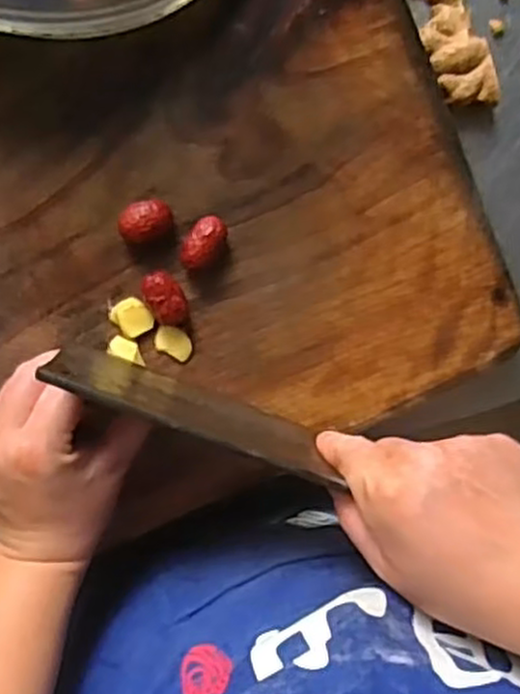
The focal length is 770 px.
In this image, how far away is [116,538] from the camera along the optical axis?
18.41 inches

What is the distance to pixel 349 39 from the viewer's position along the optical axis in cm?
46.7

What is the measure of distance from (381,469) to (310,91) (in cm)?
23.9

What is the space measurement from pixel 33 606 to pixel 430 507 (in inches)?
8.27

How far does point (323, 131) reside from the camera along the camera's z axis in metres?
0.469

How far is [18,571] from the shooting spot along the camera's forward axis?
39.7 centimetres

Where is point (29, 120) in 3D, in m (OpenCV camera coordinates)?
(-0.133, -0.130, 0.443)

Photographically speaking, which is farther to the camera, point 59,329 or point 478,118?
point 478,118

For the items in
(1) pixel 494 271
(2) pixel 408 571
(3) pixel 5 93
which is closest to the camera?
(2) pixel 408 571

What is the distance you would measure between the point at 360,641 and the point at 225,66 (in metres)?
0.322

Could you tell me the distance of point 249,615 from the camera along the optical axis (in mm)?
382

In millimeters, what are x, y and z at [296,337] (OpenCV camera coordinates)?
(22, -5, 476)

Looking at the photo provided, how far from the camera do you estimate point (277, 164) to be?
1.526 ft

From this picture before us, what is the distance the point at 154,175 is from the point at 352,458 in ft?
0.687

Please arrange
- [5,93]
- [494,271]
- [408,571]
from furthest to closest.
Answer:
1. [494,271]
2. [5,93]
3. [408,571]

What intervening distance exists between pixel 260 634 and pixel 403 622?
0.228 ft

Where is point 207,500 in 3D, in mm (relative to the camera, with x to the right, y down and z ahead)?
(-33, 98, 485)

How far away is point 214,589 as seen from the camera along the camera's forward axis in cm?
41.3

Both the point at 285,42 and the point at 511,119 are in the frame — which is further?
the point at 511,119

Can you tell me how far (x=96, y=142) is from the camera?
453 millimetres

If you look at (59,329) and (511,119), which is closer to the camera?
(59,329)

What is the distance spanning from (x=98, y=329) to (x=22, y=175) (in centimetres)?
9.9

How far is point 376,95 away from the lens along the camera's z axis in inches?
18.67
